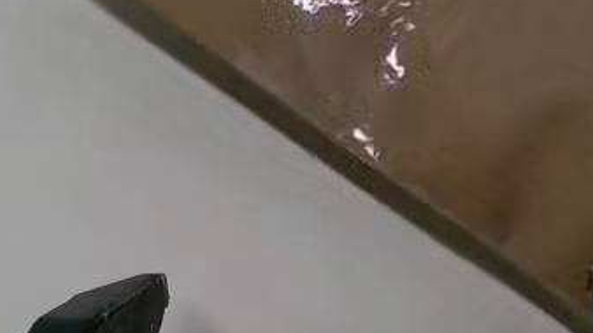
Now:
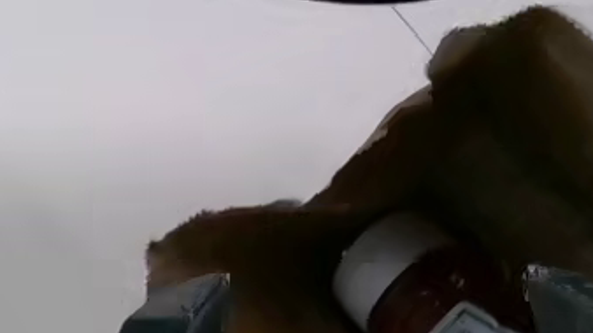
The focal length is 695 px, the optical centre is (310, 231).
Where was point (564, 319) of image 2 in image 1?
on the gripper
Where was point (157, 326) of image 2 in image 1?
on the gripper
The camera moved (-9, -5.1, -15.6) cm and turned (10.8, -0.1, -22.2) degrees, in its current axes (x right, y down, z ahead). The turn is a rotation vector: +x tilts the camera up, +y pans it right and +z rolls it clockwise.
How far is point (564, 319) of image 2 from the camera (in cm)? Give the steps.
Same point in image 1: it moves with the camera, so can't triangulate
Depth ≈ 8.9 cm
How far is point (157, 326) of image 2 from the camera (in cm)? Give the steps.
Same point in image 1: it moves with the camera, so can't triangulate
Depth ≈ 7.7 cm
